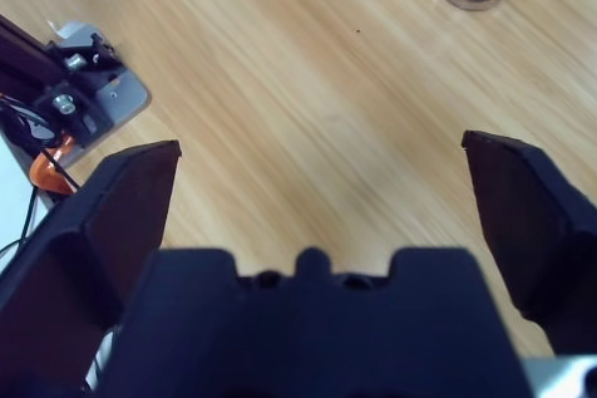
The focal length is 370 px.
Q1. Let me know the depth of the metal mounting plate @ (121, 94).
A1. 35.4 cm.

